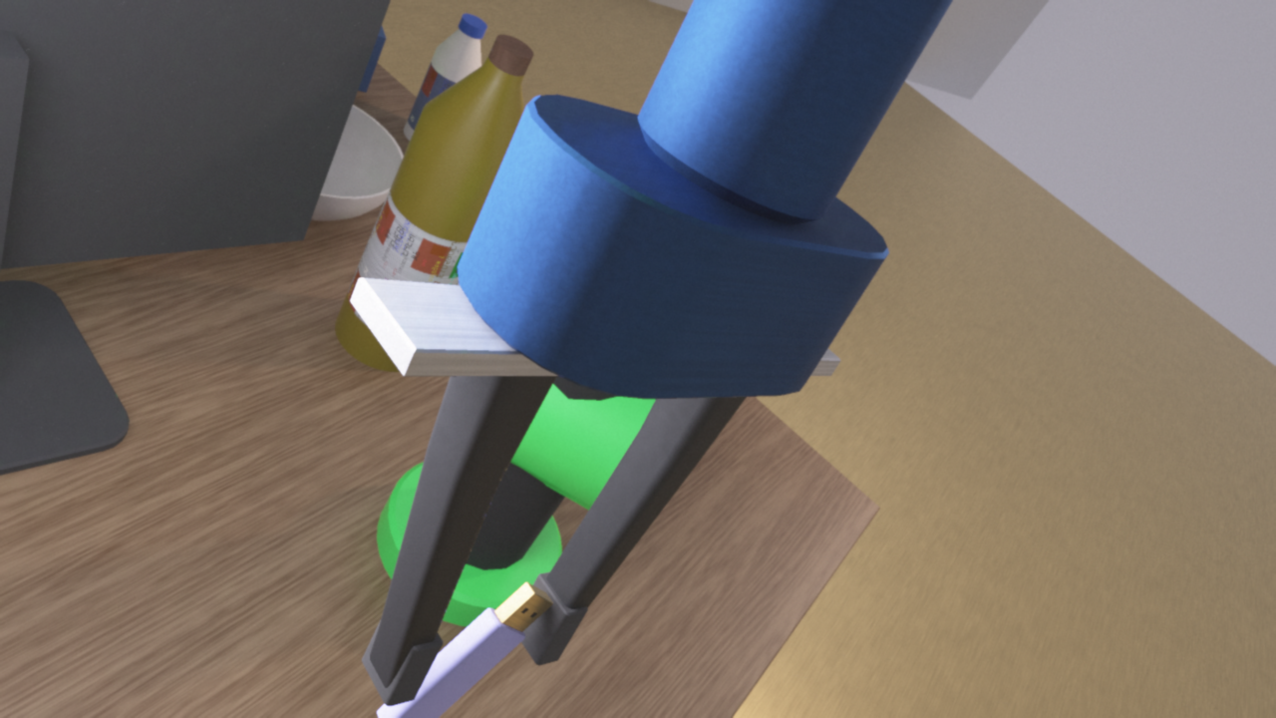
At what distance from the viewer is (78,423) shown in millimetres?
683

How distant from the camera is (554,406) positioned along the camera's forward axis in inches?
24.55

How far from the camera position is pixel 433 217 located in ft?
2.55

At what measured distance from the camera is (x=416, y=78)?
261.7cm

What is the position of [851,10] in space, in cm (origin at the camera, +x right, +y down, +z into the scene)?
(3.7, -6.1, 17.1)

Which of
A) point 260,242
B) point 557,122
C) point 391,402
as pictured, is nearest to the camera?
point 557,122

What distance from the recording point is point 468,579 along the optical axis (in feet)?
2.35

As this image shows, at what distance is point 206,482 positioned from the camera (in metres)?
0.71

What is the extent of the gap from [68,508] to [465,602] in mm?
269

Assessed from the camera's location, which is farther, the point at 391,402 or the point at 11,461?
the point at 391,402

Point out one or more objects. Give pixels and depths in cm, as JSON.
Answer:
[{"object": "bottle", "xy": [440, 187], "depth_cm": 76.0}]

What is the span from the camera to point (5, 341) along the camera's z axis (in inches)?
27.60

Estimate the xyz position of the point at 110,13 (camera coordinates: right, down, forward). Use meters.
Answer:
(-0.293, -0.192, 0.545)

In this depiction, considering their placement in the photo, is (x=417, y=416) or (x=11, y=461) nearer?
(x=11, y=461)

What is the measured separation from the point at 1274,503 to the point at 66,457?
380.9cm

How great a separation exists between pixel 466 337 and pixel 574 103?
0.06 m

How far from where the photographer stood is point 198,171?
664 mm

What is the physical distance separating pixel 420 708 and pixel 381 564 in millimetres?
490
